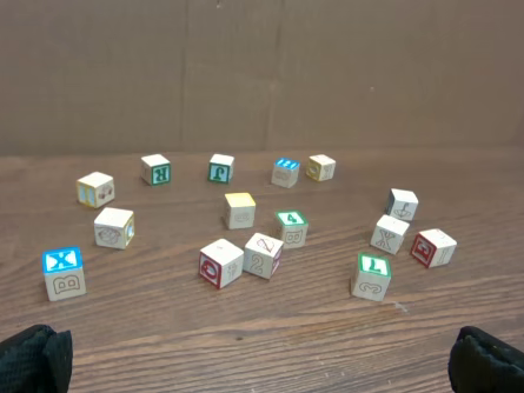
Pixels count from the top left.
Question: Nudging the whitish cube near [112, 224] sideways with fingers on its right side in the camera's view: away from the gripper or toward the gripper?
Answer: Away from the gripper.

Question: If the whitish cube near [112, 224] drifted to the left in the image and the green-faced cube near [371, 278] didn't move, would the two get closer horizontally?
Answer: No.

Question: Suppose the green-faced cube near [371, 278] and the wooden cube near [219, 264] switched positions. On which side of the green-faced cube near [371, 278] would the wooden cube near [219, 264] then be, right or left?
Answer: Right.

